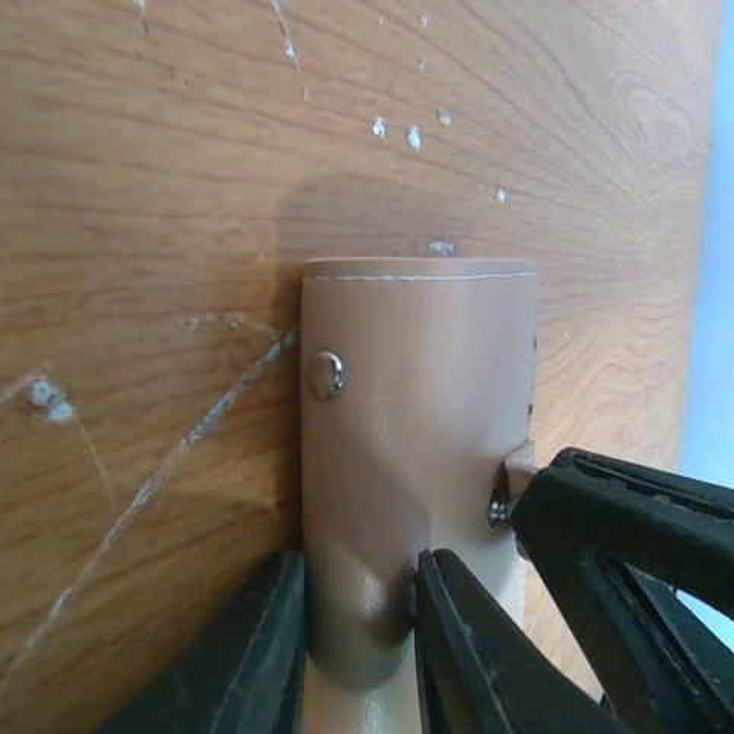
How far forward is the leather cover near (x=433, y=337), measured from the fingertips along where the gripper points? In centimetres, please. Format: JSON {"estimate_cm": 1.1}
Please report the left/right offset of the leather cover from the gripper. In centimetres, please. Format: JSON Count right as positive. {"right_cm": 1.1}
